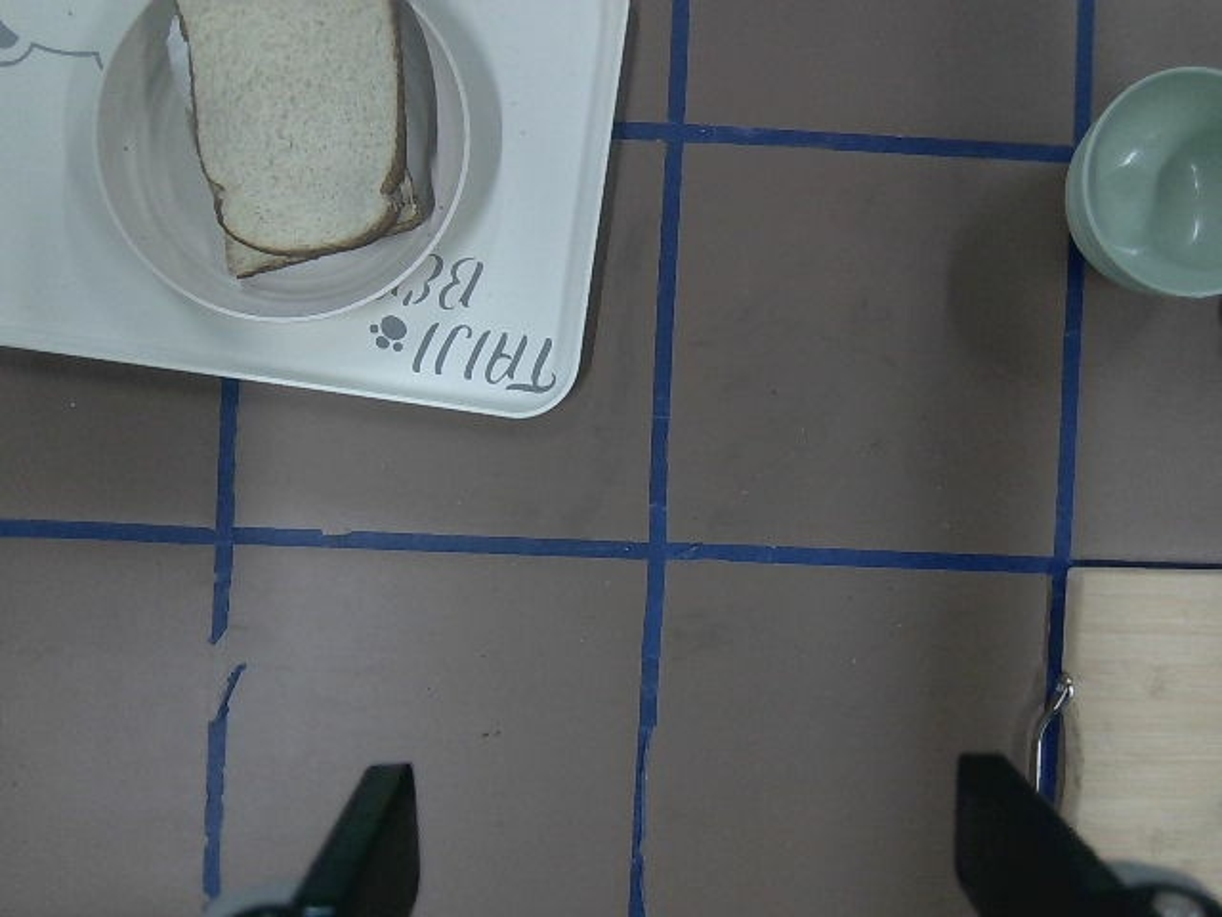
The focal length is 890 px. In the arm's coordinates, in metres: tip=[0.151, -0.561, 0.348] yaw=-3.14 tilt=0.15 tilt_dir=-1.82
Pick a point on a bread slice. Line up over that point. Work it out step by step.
Bread slice: at (294, 77)
Spot straight below the gripper: (616, 583)
Gap right in the image ≈ -0.159 m
Gap up in the image ≈ 0.266 m
Image right, in the arm's axes = (cos(yaw), sin(yaw)) = (cos(-3.14), sin(-3.14)) = (-1.000, -0.002)
Image up, in the arm's axes = (-sin(yaw), cos(yaw)) = (0.002, -1.000)
Move = gap right × image right + gap up × image up = -0.159 × (-1.000, -0.002) + 0.266 × (0.002, -1.000) = (0.160, -0.266) m
Target = tip + move = (0.151, -0.561) + (0.160, -0.266) = (0.311, -0.827) m
Distance to move = √(0.160² + (-0.266)²) = 0.310 m
Lined up before moving (within 0.02 m)? 0.310 ≥ 0.02, so no
